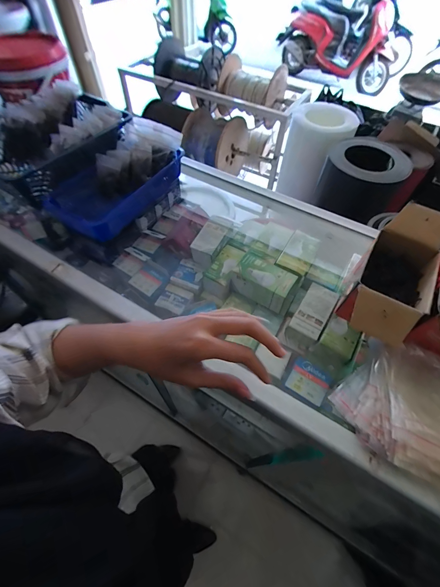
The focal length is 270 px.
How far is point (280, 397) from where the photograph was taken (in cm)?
31.9

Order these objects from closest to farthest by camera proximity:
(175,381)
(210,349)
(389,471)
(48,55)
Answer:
1. (210,349)
2. (175,381)
3. (389,471)
4. (48,55)

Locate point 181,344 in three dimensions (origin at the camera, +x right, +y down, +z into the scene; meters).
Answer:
(-0.032, 0.042, 0.222)

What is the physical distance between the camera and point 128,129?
1.809 feet

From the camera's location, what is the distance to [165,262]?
593 millimetres

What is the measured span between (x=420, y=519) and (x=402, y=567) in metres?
0.184

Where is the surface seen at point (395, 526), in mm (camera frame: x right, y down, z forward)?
(656, 871, 1005)

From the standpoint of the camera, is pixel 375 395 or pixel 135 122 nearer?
pixel 375 395

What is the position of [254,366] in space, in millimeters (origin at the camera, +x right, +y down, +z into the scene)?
(30, 63, 233)

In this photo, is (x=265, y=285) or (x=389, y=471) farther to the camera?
(x=265, y=285)

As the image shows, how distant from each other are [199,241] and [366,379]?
0.394m

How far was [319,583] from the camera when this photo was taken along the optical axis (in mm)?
1227

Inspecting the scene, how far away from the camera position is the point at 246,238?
0.603m

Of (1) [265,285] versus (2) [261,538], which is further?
(2) [261,538]

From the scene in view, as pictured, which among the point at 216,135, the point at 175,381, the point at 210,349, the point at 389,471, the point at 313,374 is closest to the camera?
the point at 210,349

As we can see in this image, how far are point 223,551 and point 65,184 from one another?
1.914 m

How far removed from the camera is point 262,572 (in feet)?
4.427

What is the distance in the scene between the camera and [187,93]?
1552 mm

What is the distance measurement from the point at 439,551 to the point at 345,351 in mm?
1086

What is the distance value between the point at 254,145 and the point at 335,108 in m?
1.061

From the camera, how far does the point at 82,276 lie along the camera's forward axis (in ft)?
1.376

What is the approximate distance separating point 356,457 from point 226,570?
1729 millimetres

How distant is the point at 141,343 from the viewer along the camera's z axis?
0.814 ft
